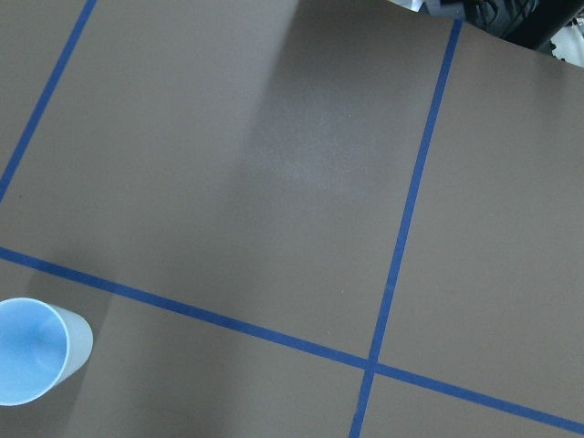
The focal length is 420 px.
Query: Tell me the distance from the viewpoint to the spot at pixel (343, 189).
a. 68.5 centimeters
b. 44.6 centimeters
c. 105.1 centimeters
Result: b
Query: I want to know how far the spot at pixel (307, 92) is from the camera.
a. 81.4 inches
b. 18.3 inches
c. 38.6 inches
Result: b
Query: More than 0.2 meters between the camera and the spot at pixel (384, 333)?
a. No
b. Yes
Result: b
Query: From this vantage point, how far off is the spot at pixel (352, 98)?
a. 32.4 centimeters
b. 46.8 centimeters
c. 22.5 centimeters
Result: b
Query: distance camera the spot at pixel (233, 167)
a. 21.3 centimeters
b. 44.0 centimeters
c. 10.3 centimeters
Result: b
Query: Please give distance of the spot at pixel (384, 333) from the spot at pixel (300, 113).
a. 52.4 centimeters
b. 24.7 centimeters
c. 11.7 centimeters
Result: b
